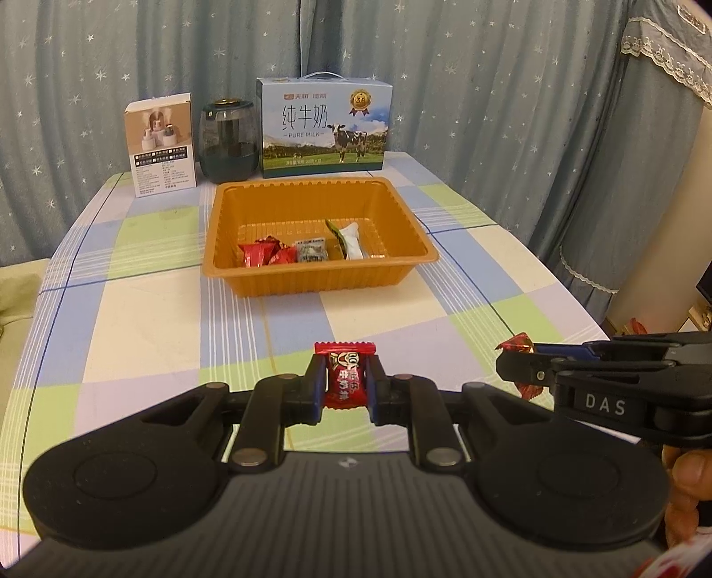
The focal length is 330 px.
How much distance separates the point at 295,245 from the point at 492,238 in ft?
1.152

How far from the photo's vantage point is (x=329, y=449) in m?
0.264

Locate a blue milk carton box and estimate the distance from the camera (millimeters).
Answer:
(323, 129), 635 millimeters

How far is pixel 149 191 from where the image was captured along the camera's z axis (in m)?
0.572

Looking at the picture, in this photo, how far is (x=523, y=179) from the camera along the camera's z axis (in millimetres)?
1140

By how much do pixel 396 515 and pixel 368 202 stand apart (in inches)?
20.45

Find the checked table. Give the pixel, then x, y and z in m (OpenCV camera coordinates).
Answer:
(143, 320), at (-0.247, 0.048, 0.346)

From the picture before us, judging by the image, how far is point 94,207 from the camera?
20.83 inches

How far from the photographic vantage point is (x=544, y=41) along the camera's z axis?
0.791 m

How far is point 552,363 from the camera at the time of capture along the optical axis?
15.0 cm

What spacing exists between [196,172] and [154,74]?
30.4cm

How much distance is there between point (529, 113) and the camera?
98.3cm

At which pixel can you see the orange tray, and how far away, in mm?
(312,280), 389 mm

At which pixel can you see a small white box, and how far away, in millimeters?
(163,145), 530 millimeters

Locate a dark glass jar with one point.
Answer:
[229, 142]

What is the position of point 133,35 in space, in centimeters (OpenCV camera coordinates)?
(-50.5, -58.1, 49.3)

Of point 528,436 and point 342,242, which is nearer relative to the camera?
point 528,436

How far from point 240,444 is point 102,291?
0.439 meters

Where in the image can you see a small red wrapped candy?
[344,376]

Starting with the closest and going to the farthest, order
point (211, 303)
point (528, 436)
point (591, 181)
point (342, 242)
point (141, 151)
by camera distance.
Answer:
1. point (528, 436)
2. point (211, 303)
3. point (342, 242)
4. point (141, 151)
5. point (591, 181)

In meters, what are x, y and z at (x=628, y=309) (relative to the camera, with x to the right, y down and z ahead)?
(1.419, 0.145, 1.220)

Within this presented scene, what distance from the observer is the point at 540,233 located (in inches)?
54.49
